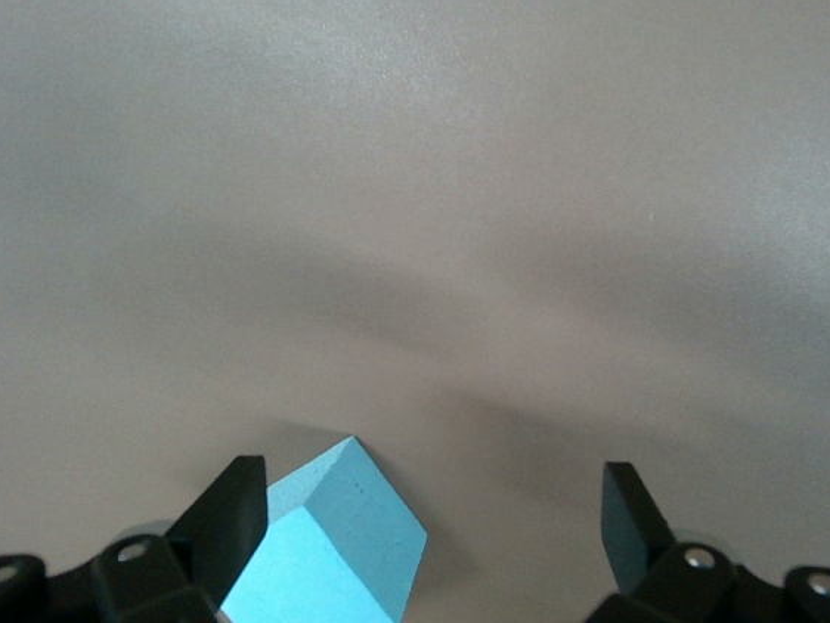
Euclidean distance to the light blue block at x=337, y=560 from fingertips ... 0.08 m
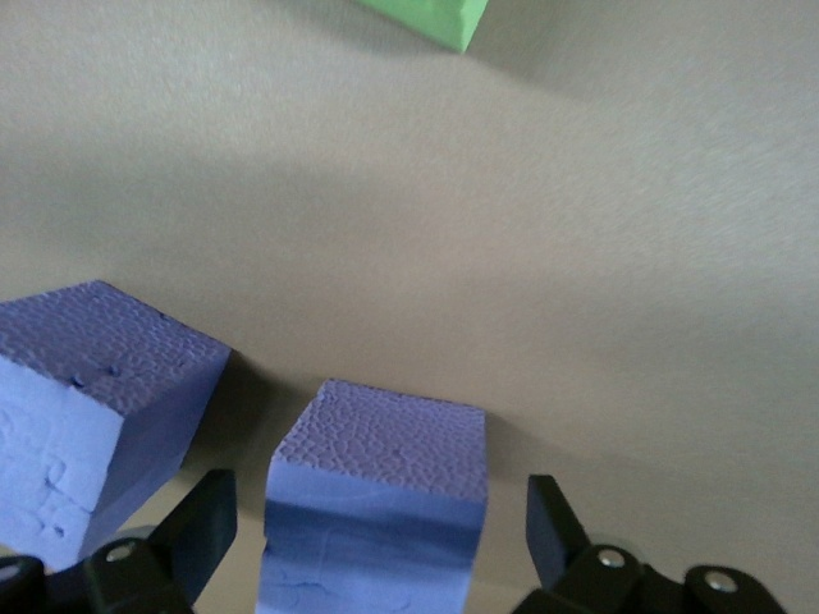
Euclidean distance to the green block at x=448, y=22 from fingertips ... 0.15 m
